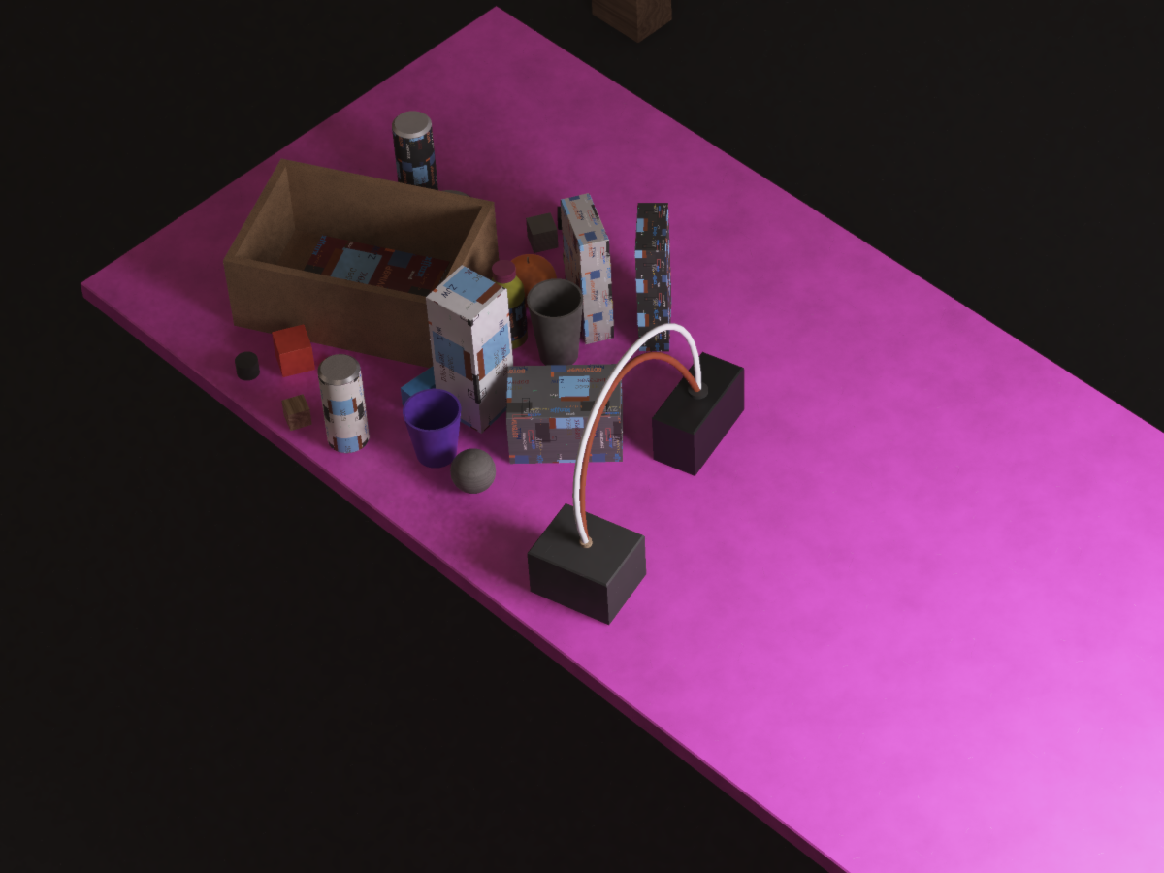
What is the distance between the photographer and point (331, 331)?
172.05 inches

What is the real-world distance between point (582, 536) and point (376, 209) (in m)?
0.659

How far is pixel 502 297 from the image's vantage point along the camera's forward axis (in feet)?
13.660

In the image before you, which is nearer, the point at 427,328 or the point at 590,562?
the point at 590,562

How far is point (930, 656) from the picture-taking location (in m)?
4.004

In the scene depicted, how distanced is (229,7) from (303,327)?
74.74 inches

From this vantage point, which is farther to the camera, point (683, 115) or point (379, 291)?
point (683, 115)

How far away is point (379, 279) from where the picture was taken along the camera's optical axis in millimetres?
4440

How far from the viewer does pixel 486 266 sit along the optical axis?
441.9cm

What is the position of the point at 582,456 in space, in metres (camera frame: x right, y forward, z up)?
(0.001, 3.969, -0.023)

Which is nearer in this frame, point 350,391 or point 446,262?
point 350,391

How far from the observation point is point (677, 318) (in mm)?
4400

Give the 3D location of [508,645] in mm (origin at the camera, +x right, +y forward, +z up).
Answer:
(-111, 5092, -316)

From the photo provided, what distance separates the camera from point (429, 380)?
4299 millimetres

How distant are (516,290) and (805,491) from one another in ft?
1.508

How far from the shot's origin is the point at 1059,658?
3.994m

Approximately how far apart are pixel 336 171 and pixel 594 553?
2.368 ft
